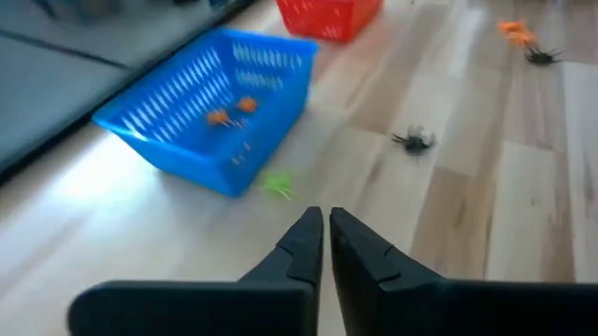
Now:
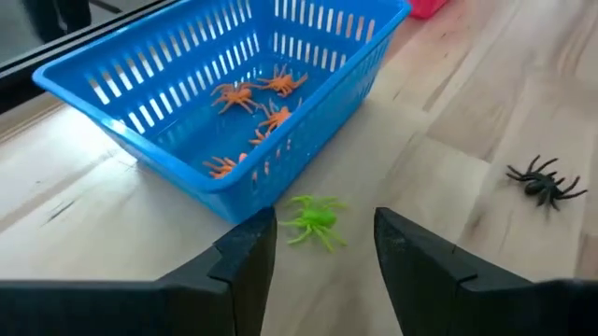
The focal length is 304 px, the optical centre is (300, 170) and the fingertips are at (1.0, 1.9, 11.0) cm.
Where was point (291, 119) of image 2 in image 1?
[255, 121]
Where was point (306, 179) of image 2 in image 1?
[271, 163]
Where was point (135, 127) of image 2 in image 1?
[159, 141]
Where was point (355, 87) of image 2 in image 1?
[296, 100]
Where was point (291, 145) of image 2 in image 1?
[258, 139]
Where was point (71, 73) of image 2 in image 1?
[116, 113]
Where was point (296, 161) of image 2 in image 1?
[263, 149]
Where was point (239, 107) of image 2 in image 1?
[221, 125]
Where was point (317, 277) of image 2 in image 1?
[284, 220]
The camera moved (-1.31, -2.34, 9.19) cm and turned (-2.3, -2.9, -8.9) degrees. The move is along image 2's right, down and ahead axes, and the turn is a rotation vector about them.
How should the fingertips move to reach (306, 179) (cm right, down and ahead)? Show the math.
Same point in image 1: (271, 163)
Lens distortion: small
Without the rotation = (271, 163) rotated by (2.3, 2.9, 8.9) degrees = (289, 148)
Parallax in y = 148 − 179 = -31 px
Pixels from centre = 148 − 170 = -22 px
Depth = (focal length × move down − pixels from centre × move ahead) / parallax = (304 × (-2.34) − (-22) × 9.19) / (-31) = (-711.36 − (-202.18)) / (-31) = -509.18 / (-31) = 16.4 cm
Right of the camera = (x − centre x) × depth / focal length = (306 − 300) × 16.4 / 304 = 0.3 cm
Down from the camera = (y − centre y) × depth / focal length = (179 − 170) × 16.4 / 304 = 0.5 cm
From the fingertips = (right, down, depth) − fingertips = (0.3, 0.5, 16.4) − (1.0, 1.9, 11.0) = (-0.7, -1.4, 5.4) cm
Between the fingers? no
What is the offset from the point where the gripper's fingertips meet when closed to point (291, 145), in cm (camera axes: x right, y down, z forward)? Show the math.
Same point in image 1: (258, 139)
Lens distortion: small
Without the rotation = (258, 139) rotated by (2.3, 2.9, 8.9) degrees = (280, 122)
Parallax in y = 122 − 145 = -23 px
Pixels from centre = 122 − 170 = -48 px
Depth = (focal length × move down − pixels from centre × move ahead) / parallax = (304 × (-2.34) − (-48) × 9.19) / (-23) = (-711.36 − (-441.12)) / (-23) = -270.24 / (-23) = 11.7 cm
Right of the camera = (x − centre x) × depth / focal length = (291 − 300) × 11.7 / 304 = -0.3 cm
Down from the camera = (y − centre y) × depth / focal length = (145 − 170) × 11.7 / 304 = -1.0 cm
From the fingertips = (right, down, depth) − fingertips = (-0.3, -1.0, 11.7) − (1.0, 1.9, 11.0) = (-1.3, -2.9, 0.7) cm
Between the fingers? no
